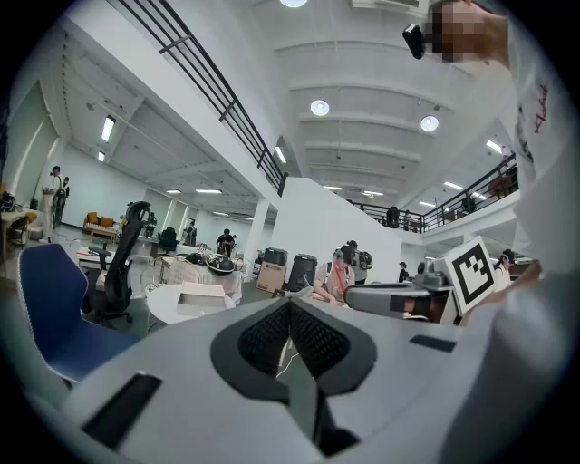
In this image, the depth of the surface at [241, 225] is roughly 21 feet.
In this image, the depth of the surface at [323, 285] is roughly 5 feet.
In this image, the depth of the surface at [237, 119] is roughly 7 feet.
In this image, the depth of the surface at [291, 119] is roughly 14 feet.
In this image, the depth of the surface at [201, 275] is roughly 4 feet.
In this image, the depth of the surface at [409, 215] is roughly 17 feet.
